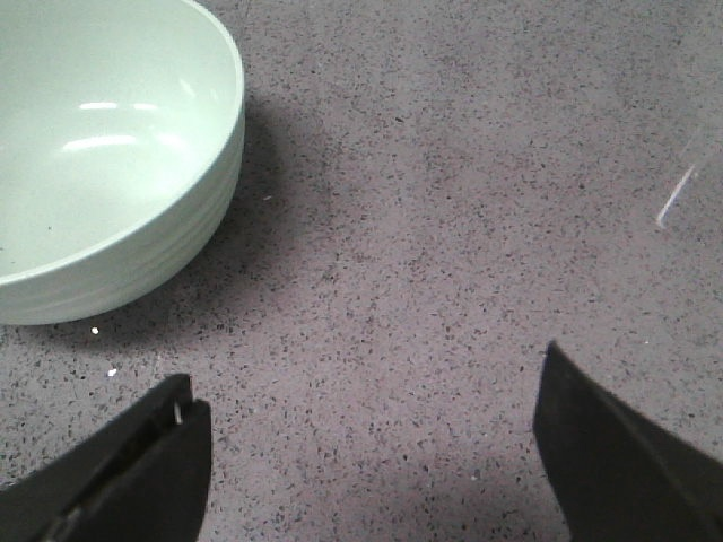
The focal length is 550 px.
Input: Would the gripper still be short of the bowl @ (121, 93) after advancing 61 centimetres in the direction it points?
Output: No
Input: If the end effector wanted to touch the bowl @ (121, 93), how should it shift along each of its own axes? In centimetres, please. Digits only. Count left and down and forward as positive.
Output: [14.8, -4.5, 25.3]
